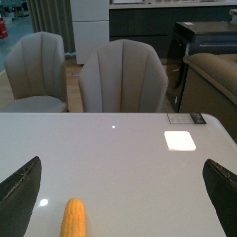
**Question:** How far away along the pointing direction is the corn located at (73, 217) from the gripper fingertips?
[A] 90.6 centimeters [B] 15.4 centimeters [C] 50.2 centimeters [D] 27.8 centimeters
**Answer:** [B] 15.4 centimeters

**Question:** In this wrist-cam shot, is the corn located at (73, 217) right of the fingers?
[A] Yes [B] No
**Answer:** [B] No

